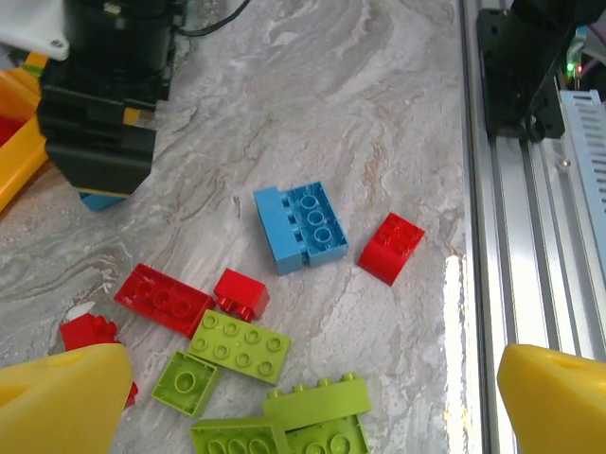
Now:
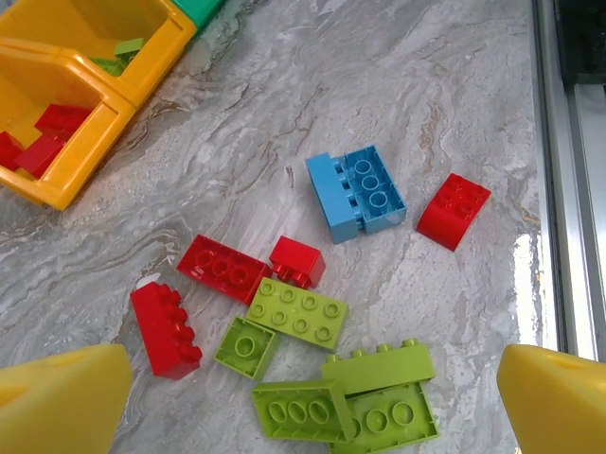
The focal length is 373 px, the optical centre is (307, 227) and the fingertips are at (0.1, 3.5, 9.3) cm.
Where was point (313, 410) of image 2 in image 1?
[254, 447]
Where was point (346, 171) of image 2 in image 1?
[292, 205]
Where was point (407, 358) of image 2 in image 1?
[346, 392]
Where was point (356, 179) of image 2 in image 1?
[302, 213]
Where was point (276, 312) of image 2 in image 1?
[219, 346]
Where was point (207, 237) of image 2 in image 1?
[149, 266]
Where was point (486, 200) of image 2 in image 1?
[420, 239]
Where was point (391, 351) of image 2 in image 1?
[331, 385]
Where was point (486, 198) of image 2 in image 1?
[420, 237]
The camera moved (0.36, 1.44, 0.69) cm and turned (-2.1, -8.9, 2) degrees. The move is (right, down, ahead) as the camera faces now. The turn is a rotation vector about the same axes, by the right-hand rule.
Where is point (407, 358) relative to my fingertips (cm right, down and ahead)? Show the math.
Same point in image 1: (346, 392)
Lens distortion: small
Without the rotation = (346, 392) rotated by (2.1, 8.9, -2) degrees = (411, 378)
Parallax in y = 378 − 358 = 20 px
Pixels from centre = 378 − 227 = 151 px
Depth = (focal length × move down − pixels from centre × move ahead) / parallax = (373 × 1.44 − 151 × 0.69) / 20 = (537.12 − 104.19) / 20 = 432.93 / 20 = 21.6 cm
Right of the camera = (x − centre x) × depth / focal length = (407 − 307) × 21.6 / 373 = 5.8 cm
Down from the camera = (y − centre y) × depth / focal length = (358 − 227) × 21.6 / 373 = 7.6 cm
Offset = (right, down, depth) − fingertips = (5.8, 7.6, 21.6) − (0.1, 3.5, 9.3) = (5.7, 4.1, 12.3) cm
Between the fingers? no
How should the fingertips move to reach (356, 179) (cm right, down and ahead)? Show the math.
Same point in image 1: (302, 213)
Lens distortion: small
Without the rotation = (302, 213) rotated by (2.1, 8.9, -2) degrees = (360, 198)
Parallax in y = 198 − 179 = 19 px
Pixels from centre = 198 − 227 = -29 px
Depth = (focal length × move down − pixels from centre × move ahead) / parallax = (373 × 1.44 − (-29) × 0.69) / 19 = (537.12 − (-20.01)) / 19 = 557.13 / 19 = 29.3 cm
Right of the camera = (x − centre x) × depth / focal length = (356 − 307) × 29.3 / 373 = 3.8 cm
Down from the camera = (y − centre y) × depth / focal length = (179 − 227) × 29.3 / 373 = -3.8 cm
Offset = (right, down, depth) − fingertips = (3.8, -3.8, 29.3) − (0.1, 3.5, 9.3) = (3.7, -7.3, 20.0) cm
Between the fingers? no
